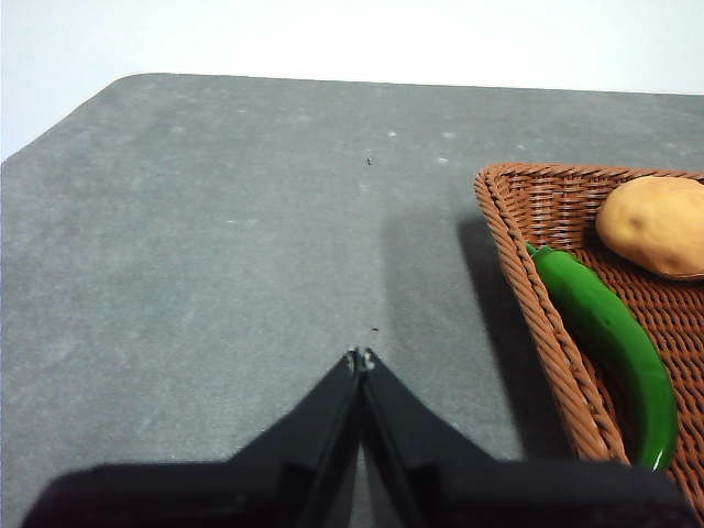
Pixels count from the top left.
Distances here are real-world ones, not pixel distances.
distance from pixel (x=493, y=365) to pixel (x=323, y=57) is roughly 0.56 metres
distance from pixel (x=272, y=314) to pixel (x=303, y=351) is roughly 0.04 metres
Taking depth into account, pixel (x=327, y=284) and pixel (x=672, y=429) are 0.21 metres apart.
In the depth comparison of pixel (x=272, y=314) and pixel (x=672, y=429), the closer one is pixel (x=672, y=429).
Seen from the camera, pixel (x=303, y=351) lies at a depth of 0.29 metres.
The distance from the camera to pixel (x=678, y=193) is 0.31 metres.
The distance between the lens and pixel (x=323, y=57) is 0.71 metres.
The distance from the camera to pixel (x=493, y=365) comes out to 0.29 metres.
